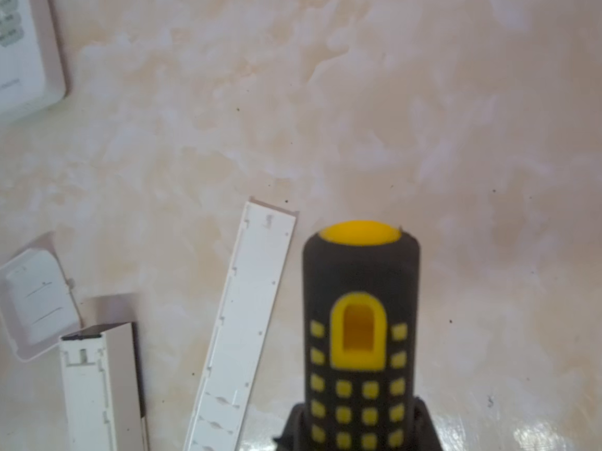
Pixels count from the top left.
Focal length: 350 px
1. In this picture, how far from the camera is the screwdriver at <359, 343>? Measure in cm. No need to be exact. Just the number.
7
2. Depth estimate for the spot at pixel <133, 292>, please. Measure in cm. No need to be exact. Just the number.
22
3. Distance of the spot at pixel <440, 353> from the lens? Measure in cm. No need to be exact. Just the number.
16
